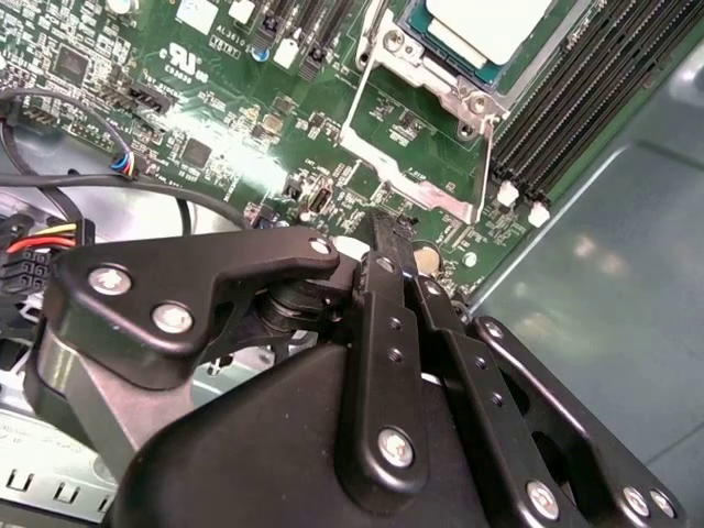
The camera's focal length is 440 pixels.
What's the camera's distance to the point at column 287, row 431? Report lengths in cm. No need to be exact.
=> 6 cm
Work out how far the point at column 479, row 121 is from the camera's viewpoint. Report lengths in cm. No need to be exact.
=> 19 cm
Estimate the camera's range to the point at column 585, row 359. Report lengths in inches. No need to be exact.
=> 7 in
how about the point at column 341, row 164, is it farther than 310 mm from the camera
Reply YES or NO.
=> NO
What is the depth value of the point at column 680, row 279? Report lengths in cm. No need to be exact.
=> 15 cm
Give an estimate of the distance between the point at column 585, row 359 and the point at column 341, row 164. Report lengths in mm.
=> 133 mm
